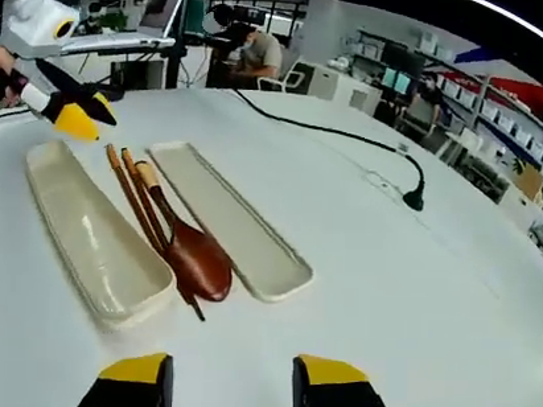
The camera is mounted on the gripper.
### What's the distance to the spoon bowl at [201, 270] from the camera position in mm? No need to be exact.
180 millimeters

### Of the surface at [301, 38] and the surface at [217, 175], is the latter farther from the camera? Return a boolean.
false

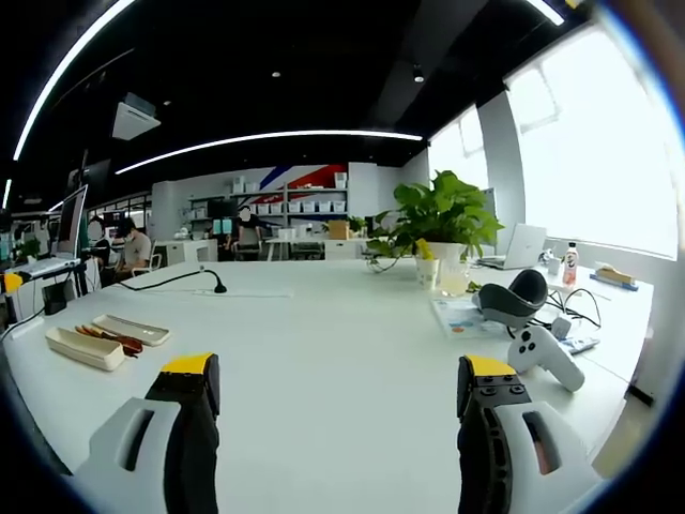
### What's the distance to the black headset at [514, 300] from the camera position in mm? No need to be exact.
283 millimeters

### Of the potted plant at [437, 230] and the surface at [217, 350], is the latter farther from the camera? Return a boolean.
false

